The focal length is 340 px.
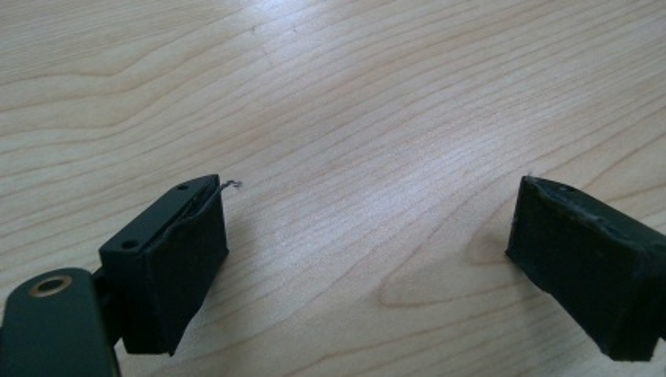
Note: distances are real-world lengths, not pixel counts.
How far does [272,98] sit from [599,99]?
0.399ft

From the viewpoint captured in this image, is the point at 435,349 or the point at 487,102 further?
the point at 487,102

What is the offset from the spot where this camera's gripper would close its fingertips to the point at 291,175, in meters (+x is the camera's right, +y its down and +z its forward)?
(-0.024, -0.007, 0.003)

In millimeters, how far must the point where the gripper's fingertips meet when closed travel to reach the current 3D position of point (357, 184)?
4

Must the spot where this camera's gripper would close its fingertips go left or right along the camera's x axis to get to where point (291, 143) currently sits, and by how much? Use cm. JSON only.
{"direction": "left", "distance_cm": 2.4}

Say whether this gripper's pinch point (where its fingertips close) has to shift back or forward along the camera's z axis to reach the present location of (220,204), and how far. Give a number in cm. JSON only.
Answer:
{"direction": "back", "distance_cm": 2.4}

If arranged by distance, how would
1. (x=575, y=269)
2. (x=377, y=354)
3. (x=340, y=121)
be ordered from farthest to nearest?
1. (x=340, y=121)
2. (x=377, y=354)
3. (x=575, y=269)

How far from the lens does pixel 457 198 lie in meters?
0.110

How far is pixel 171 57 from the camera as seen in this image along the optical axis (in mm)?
137

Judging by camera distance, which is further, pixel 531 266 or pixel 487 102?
pixel 487 102

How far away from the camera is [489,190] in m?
0.111

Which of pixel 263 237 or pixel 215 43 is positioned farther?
pixel 215 43

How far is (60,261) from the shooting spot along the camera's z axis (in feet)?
0.339

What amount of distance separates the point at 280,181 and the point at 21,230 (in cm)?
8.3

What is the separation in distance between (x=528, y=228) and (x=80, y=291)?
95mm

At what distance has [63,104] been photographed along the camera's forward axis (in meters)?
0.128

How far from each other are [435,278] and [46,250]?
0.119 m

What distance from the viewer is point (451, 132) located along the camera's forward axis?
0.395 feet

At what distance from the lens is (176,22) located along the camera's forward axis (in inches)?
5.76

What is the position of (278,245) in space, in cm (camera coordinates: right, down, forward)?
(-1.7, 1.7, 10.4)

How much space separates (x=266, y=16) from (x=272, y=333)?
0.416 feet

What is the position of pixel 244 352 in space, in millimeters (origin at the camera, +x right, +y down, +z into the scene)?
(-24, 44, 92)

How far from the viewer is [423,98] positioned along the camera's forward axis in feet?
0.417

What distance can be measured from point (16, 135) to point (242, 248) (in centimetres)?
9.7

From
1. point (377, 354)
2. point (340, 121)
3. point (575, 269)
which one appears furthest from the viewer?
point (340, 121)

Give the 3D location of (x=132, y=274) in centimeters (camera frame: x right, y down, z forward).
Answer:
(-3.7, 1.6, 6.2)

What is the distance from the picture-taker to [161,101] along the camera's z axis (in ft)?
0.420
